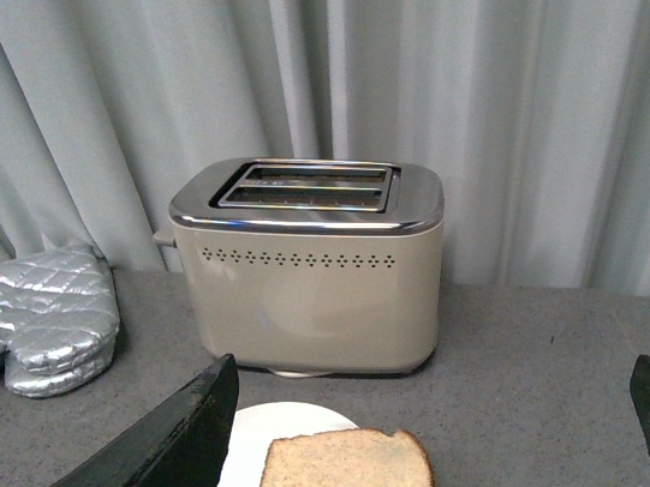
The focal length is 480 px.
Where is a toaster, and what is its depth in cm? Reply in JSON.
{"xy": [306, 268], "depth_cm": 41.7}
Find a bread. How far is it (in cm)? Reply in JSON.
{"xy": [350, 486], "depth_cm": 35.8}
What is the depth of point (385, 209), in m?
0.419
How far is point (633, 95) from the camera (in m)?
0.526
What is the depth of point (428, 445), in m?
0.421
